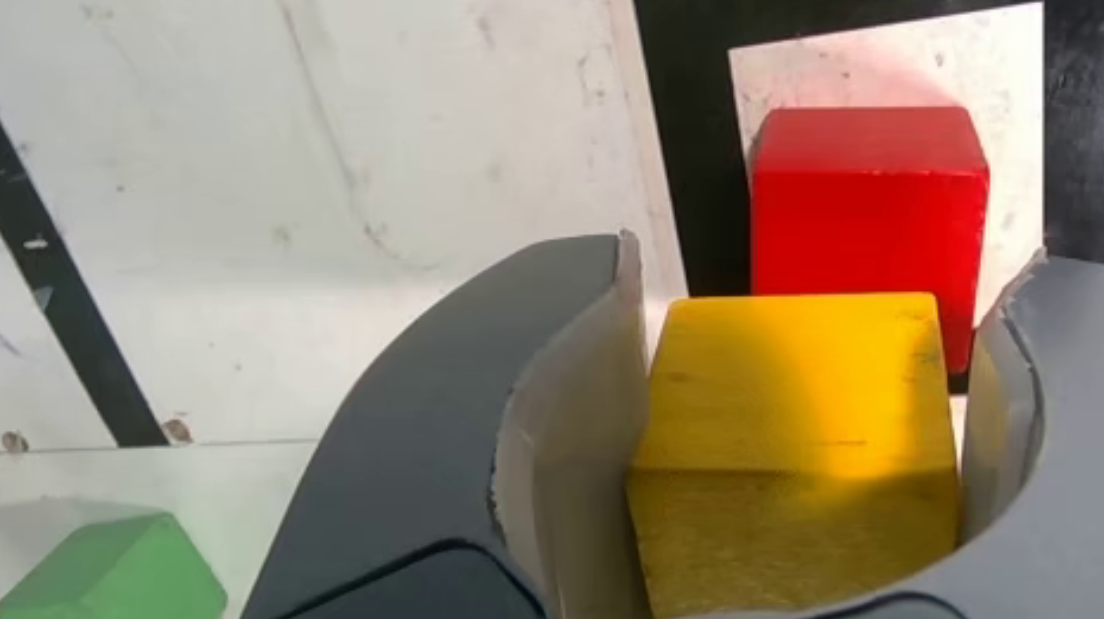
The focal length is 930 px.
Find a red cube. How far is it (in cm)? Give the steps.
Location: (867, 193)
Endpoints: (753, 218), (982, 243)
Apparent size = √((982 - 753)² + (243 - 218)²) = 230 px
Real size ≈ 4.0 cm
Distance = focal length × real size / apparent size = 930 × 4.0 / 230 = 16.2 cm
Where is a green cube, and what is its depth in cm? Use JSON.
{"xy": [117, 605], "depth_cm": 27.4}
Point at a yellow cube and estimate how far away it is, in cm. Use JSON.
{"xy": [768, 530], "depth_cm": 11.2}
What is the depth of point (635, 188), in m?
0.21
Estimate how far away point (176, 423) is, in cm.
27.9
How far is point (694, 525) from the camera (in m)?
0.11
